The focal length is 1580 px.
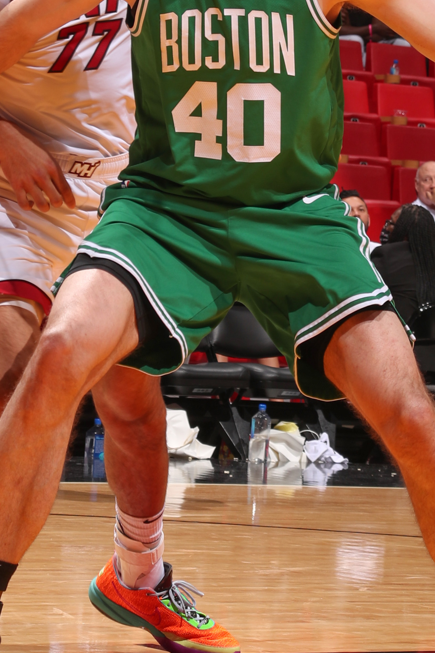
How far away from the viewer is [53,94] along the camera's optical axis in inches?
136

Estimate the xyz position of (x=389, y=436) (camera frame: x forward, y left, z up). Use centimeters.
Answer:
(283, -31, -19)

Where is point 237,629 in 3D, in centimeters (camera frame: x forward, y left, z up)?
(394, -5, -74)

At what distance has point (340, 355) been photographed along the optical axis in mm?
2900

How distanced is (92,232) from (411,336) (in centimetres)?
552

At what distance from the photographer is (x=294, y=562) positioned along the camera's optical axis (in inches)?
199

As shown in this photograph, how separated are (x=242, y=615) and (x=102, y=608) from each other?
22.3 inches

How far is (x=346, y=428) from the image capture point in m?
9.50

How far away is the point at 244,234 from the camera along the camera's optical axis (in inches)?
117

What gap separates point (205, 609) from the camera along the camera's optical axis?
416 centimetres

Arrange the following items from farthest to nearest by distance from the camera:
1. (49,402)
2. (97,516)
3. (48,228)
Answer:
(97,516)
(48,228)
(49,402)

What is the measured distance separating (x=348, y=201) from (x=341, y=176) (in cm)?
198

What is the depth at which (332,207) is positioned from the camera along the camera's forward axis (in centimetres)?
307

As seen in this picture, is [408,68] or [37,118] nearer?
[37,118]

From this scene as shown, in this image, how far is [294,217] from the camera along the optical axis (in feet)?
9.84

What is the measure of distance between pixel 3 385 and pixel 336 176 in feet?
25.3

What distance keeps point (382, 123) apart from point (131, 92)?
8.56 meters

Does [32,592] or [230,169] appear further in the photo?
[32,592]

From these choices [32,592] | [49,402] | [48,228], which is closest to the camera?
[49,402]

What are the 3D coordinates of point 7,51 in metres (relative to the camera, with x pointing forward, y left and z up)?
(3.04, 0.41, 0.53)

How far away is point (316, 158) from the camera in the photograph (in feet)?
10.1

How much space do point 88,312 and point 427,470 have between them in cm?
66

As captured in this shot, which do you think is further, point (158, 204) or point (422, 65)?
point (422, 65)
